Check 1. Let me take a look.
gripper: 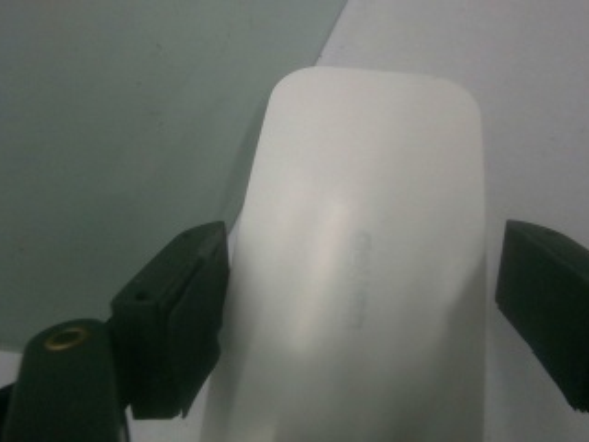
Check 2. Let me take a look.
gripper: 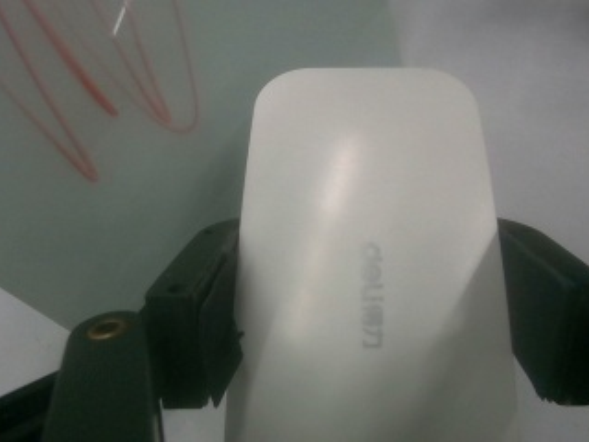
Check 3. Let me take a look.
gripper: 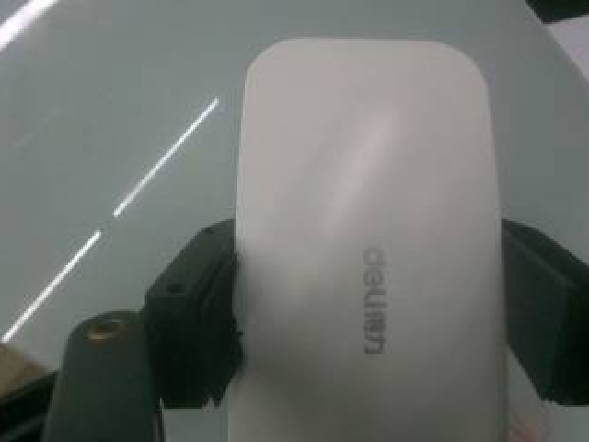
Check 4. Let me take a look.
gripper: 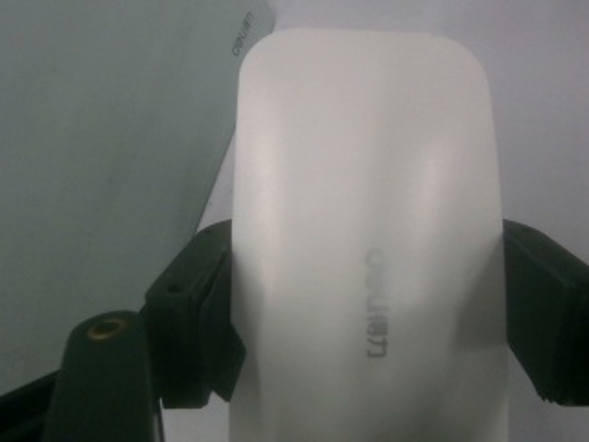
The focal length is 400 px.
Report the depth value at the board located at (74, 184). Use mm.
Roughly 117 millimetres from the viewpoint.
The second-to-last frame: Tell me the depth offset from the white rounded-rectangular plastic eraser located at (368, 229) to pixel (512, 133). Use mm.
About 71 millimetres further away.
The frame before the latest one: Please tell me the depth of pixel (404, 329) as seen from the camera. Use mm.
Depth: 83 millimetres.
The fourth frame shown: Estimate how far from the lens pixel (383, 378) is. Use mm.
75 millimetres or so.
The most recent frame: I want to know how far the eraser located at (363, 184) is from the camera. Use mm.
Close to 80 millimetres.
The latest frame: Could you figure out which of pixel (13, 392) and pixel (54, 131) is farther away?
It would be pixel (54, 131).
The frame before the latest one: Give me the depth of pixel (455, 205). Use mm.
Close to 86 millimetres.
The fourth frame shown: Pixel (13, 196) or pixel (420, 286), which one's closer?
Pixel (420, 286).
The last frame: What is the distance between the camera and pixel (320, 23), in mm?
Roughly 182 millimetres from the viewpoint.
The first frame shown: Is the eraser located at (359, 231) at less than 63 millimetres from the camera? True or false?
False.
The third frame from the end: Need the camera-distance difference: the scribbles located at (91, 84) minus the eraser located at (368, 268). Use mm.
The scribbles located at (91, 84) is farther by 24 millimetres.
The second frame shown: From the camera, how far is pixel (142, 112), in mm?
Approximately 120 millimetres.
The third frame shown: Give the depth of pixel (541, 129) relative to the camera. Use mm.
Approximately 162 millimetres.
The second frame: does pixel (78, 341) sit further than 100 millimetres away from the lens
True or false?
False.
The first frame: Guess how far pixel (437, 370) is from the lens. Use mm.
It's 78 millimetres away.
